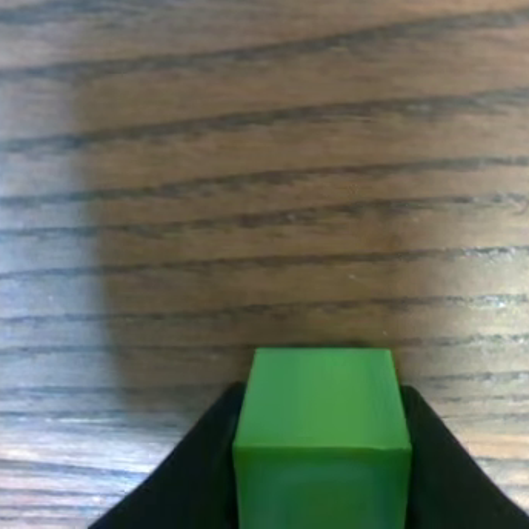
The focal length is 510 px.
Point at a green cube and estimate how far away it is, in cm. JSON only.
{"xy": [323, 439], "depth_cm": 7.6}
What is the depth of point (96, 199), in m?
0.09
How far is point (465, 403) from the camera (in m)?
0.11
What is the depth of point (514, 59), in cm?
8.5
